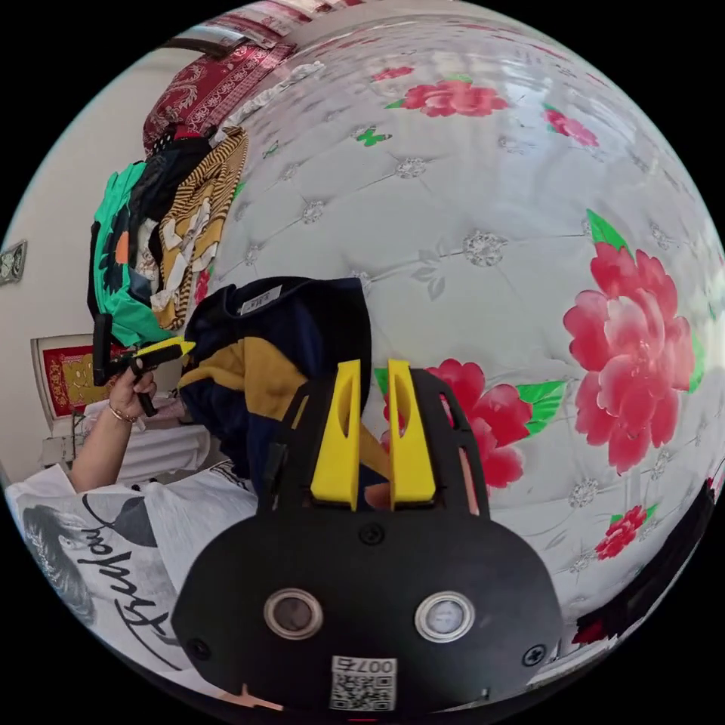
Q1. Camera-to-pixel (310, 209) range? Answer in a sentence.
A1. The depth of pixel (310, 209) is 204 millimetres.

Q2. Guess how far pixel (406, 288) is from the lens. Answer in a sentence.
A2. The depth of pixel (406, 288) is 166 millimetres.

Q3. Say whether pixel (516, 381) sits closer to the lens than pixel (205, 250) does. True or false?
A3. true

Q4. Along the viewing direction, how far away is pixel (365, 199)? Answer in a sentence.
A4. Pixel (365, 199) appears at a camera distance of 174 millimetres.

Q5. What's the range from the camera to pixel (337, 197)? Answer in a sentence.
A5. The distance from the camera to pixel (337, 197) is 188 millimetres.

Q6. Quick one: depth of pixel (248, 266)? Answer in a sentence.
A6. The estimated depth of pixel (248, 266) from the camera is 255 millimetres.

Q7. Give the 3D distance separating pixel (406, 288) and pixel (516, 381). Answer in a sentence.
A7. The 3D distance between pixel (406, 288) and pixel (516, 381) comes to 113 millimetres.

Q8. I'd like to know the distance between pixel (337, 197) and pixel (365, 199). Answer in a sentence.
A8. Taking depth into account, pixel (337, 197) and pixel (365, 199) are 39 millimetres apart.

